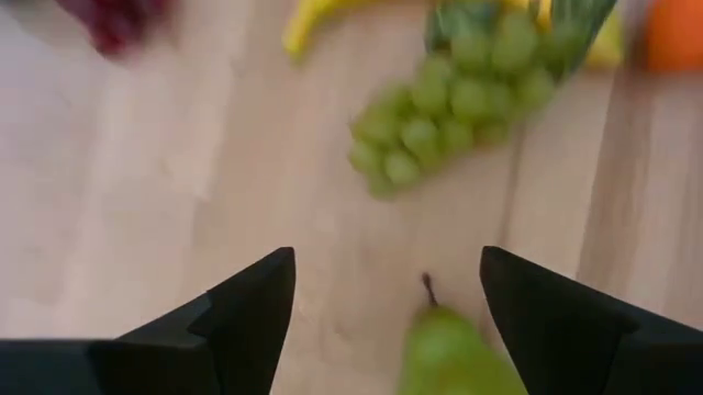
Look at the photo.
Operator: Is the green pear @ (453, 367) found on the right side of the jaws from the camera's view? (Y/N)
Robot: Y.
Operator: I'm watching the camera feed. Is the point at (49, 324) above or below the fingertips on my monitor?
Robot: Below.
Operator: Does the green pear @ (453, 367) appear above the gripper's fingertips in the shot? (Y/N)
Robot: N.
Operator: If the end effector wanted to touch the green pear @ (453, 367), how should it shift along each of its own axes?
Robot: 3.6 cm right, 7.5 cm down, 3.4 cm forward.
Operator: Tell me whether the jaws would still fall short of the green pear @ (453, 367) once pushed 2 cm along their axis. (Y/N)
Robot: Y.
